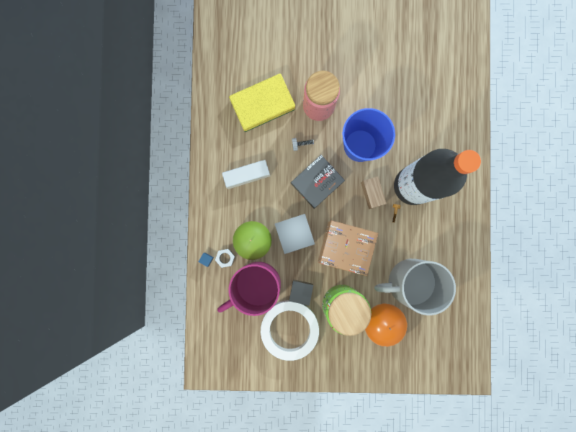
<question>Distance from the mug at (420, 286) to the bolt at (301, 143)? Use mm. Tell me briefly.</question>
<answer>Approximately 354 mm.</answer>
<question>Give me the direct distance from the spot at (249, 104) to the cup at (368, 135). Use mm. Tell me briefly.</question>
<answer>Around 235 mm, point to point.</answer>
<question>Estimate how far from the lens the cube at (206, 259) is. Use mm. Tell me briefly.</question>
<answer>937 mm or so.</answer>
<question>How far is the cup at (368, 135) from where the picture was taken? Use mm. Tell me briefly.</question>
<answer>963 mm, roughly.</answer>
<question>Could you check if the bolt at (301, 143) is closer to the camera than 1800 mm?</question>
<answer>Yes.</answer>
